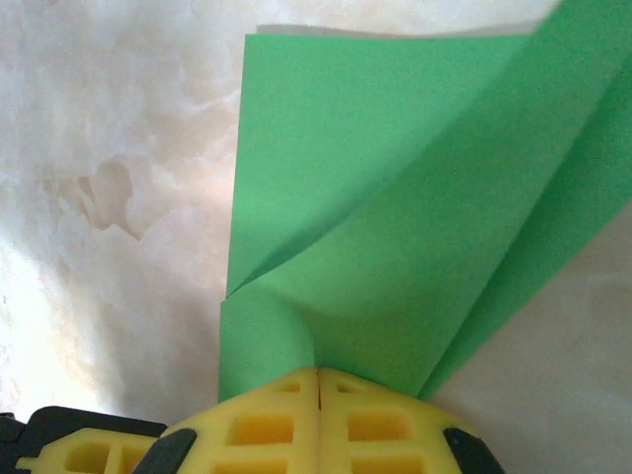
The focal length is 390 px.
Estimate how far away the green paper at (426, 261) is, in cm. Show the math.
Actual size: about 6.8 cm
Opposite edges: (426, 39), (426, 394)
Size in the image = 394 - 39 = 355 px
Depth = focal length * actual size / size in the image = 390 * 6.8 / 355 = 7.5 cm
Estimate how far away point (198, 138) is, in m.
0.11
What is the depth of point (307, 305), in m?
0.09
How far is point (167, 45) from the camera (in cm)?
11.0
